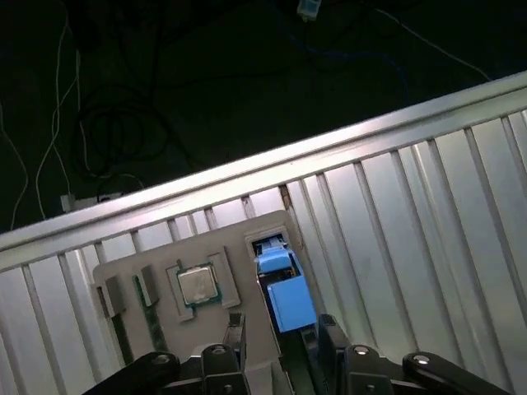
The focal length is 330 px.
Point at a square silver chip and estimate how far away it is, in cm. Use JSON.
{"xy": [198, 285], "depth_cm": 31.2}
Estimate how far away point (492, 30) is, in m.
1.17
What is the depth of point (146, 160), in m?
1.17
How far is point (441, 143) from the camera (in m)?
0.33
